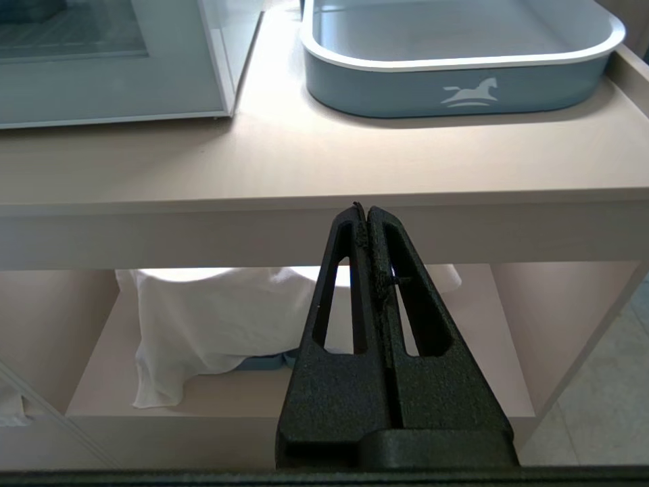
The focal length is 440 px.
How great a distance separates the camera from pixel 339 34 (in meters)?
0.602

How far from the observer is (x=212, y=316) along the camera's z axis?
69.8 centimetres

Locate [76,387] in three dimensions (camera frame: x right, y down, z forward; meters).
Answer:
(-0.456, 0.265, 0.812)

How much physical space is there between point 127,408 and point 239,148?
22.85 inches

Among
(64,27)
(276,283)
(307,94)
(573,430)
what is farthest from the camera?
(573,430)

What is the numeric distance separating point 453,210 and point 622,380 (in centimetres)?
110.9

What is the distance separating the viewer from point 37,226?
0.417 meters

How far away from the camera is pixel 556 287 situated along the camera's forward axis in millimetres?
656

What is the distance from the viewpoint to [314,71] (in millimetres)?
477

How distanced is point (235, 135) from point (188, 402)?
1.727ft

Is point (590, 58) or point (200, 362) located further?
point (200, 362)

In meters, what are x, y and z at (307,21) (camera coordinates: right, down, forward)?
(-0.019, -0.257, 0.510)

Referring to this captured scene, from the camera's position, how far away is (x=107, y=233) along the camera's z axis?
1.378 ft

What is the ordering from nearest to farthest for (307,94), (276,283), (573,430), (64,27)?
(64,27), (307,94), (276,283), (573,430)

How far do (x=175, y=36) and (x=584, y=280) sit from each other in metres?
0.564

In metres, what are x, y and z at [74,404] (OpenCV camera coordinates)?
(-0.449, 0.289, 0.790)

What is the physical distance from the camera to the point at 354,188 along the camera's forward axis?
0.387 meters

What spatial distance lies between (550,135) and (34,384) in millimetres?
815

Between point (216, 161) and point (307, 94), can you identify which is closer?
point (216, 161)

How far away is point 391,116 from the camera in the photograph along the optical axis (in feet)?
1.515

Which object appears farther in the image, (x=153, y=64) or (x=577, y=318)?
(x=577, y=318)

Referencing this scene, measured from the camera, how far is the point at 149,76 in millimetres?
428

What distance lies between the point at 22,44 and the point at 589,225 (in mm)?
553
